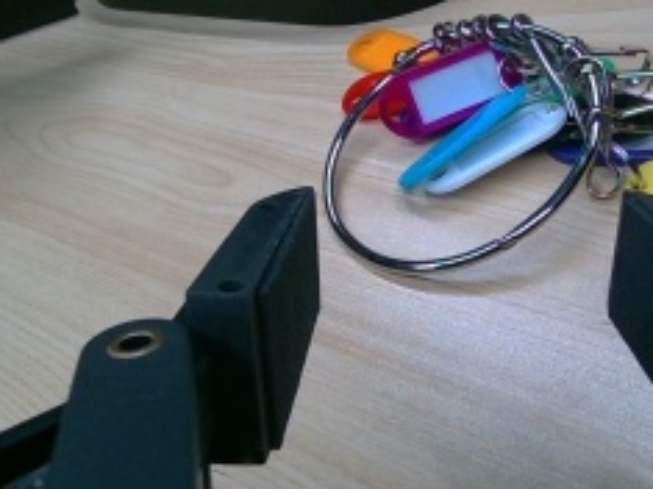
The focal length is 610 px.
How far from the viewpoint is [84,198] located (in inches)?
9.66

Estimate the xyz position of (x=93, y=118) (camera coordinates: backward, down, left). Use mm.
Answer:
(-284, -57, 102)

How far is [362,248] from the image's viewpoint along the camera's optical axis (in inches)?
6.80

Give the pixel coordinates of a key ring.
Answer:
[496, 118]

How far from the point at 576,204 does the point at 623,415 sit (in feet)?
0.20

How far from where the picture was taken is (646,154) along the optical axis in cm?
15.6

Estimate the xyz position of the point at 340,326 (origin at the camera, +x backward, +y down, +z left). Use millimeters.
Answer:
(-164, 22, -4)

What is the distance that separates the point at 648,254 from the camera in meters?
0.08

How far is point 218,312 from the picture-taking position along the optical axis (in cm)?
7.3

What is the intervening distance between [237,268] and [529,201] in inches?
4.43

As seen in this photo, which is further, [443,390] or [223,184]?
[223,184]

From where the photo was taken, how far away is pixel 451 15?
0.24 meters

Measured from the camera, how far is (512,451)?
5.01 inches

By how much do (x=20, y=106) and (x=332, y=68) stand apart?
6.49 inches

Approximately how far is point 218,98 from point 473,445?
0.18m

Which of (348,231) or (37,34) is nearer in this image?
(348,231)

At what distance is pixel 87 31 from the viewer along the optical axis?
350 mm
